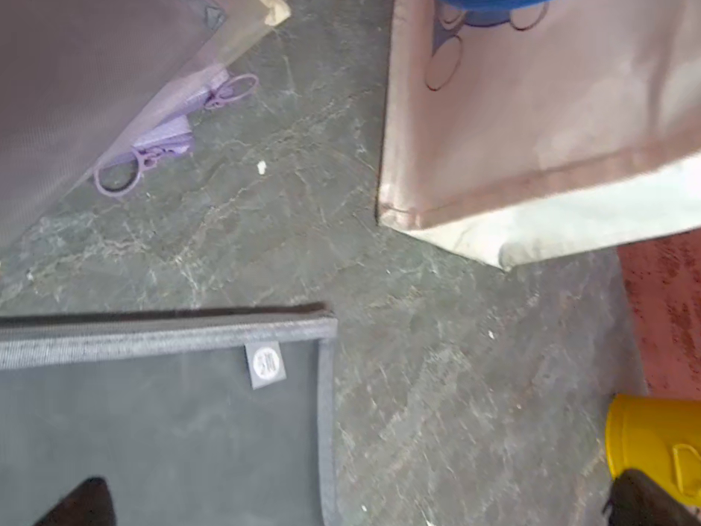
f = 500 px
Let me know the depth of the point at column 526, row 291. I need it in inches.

17.9in

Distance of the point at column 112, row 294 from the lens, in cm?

23.5cm

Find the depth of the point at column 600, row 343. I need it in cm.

53.5cm

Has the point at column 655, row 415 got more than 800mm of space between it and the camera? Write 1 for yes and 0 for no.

0

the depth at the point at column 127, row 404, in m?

0.236m

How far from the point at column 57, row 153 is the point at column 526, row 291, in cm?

38.0cm

